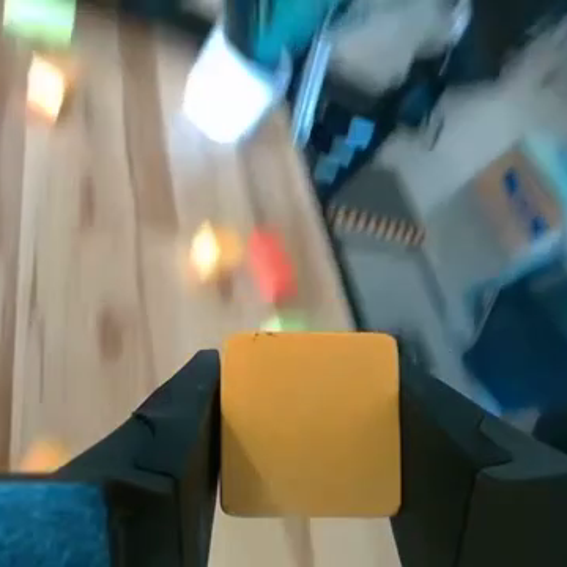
(1) Tell me the width of the orange block at pixel column 307, row 385 in the real world. Answer in a sentence.
Solution: It's about 0.03 metres across.
